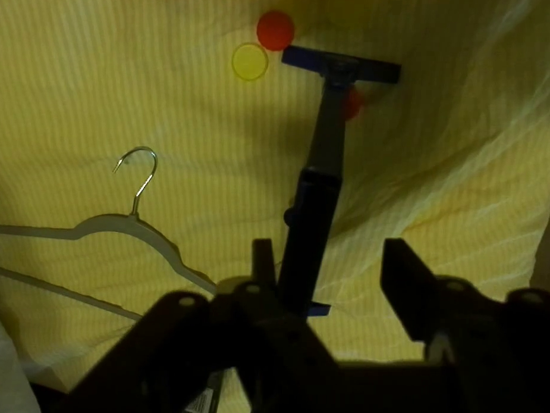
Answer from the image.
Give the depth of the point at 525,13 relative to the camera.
It's about 13.1 in away.
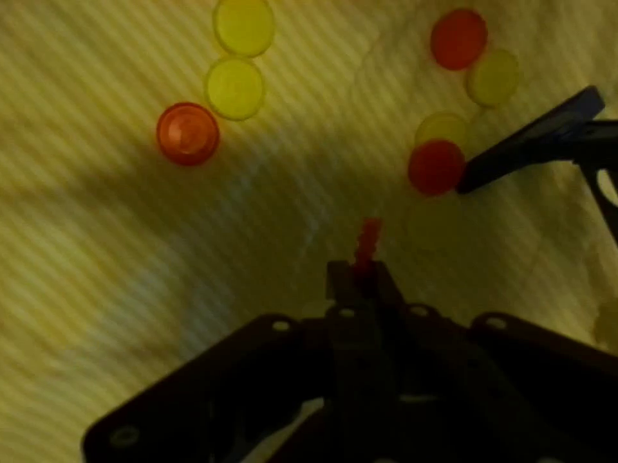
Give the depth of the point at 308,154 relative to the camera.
It's about 10.3 in away.
